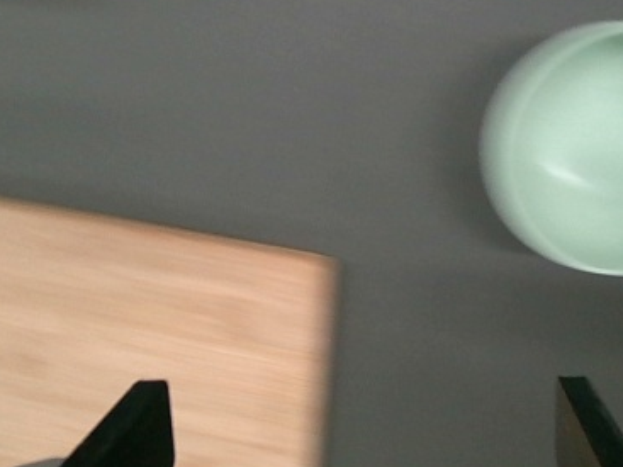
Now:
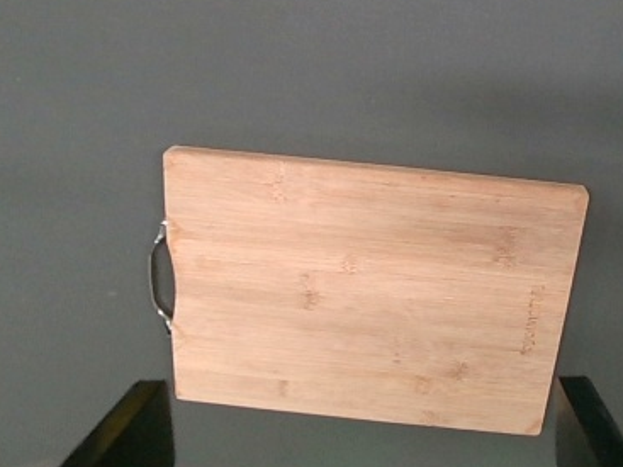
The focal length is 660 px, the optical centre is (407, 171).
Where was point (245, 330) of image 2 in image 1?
out of view
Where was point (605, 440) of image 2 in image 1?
on the gripper
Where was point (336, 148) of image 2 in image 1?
[57, 194]
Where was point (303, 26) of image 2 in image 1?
[14, 57]
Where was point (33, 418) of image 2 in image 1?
out of view
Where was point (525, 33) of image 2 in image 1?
[246, 73]
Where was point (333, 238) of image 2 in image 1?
[50, 296]
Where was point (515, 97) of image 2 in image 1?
[241, 146]
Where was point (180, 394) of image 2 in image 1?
out of view
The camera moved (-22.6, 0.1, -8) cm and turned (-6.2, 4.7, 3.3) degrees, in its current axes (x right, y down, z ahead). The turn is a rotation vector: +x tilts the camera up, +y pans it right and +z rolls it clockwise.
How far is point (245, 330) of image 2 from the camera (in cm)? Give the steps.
Same point in image 1: out of view, so can't triangulate
Depth: about 56.1 cm
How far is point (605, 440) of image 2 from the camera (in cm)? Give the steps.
Same point in image 1: it moves with the camera, so can't triangulate
Depth: about 12.0 cm
